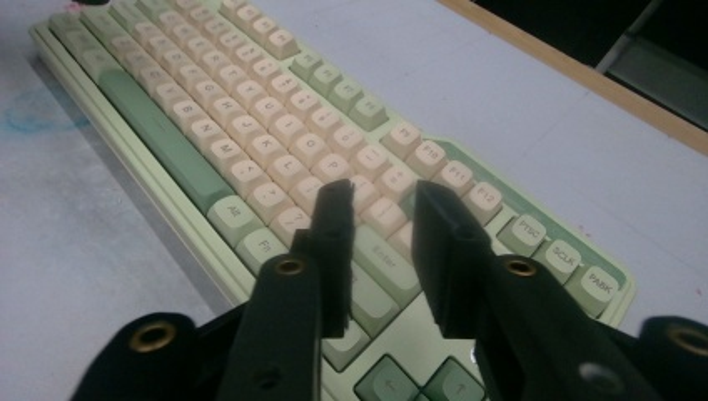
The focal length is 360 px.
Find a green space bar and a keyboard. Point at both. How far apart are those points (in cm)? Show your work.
Green space bar: at (197, 179), depth ~ 17.6 cm
Keyboard: at (234, 121), depth ~ 20.1 cm
Difference across the image ~ 3.5 cm
Depth difference = 20.1 - 17.6 = 2.5 cm
Straight-line distance = sqrt(difference across the image**2 + depth difference**2) = sqrt(3.5**2 + 2.5**2) = 4.3 cm
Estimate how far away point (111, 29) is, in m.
0.23
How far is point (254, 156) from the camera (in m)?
0.19
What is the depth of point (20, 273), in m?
0.16
